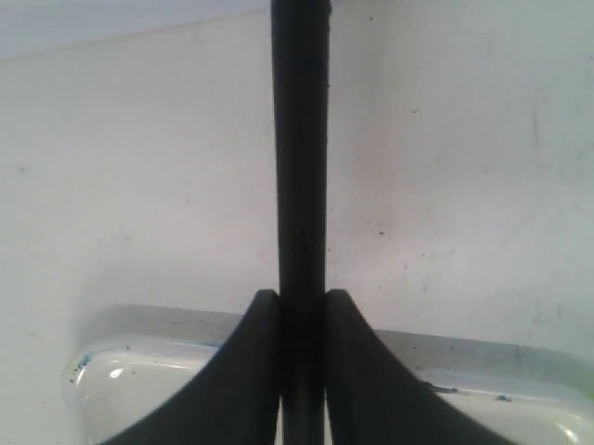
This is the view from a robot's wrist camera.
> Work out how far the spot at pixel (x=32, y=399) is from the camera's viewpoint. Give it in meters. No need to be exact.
0.20 m.
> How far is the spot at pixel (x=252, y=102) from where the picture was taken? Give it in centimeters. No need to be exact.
14 cm.
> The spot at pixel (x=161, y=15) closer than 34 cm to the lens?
Yes.
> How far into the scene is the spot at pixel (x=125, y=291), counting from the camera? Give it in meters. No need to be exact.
0.17 m.
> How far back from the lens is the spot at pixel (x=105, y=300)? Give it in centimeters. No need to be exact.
17 cm.
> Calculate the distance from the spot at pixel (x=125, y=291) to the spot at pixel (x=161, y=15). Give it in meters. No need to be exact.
0.10 m.
